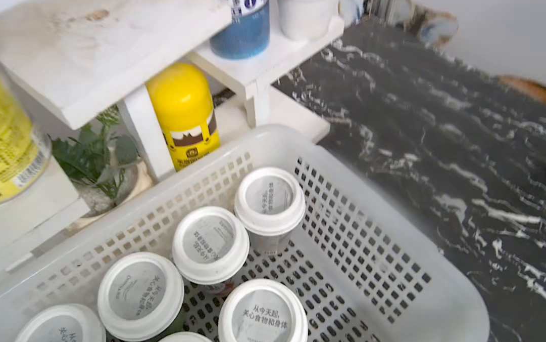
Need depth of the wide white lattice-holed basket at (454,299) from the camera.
The depth is 259 mm.

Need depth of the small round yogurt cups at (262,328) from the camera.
The depth is 264 mm.

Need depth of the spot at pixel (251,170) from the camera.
The depth is 369 mm.

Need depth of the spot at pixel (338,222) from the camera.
The depth is 341 mm.

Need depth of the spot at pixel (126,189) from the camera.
The depth is 341 mm.

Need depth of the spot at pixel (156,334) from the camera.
The depth is 268 mm.

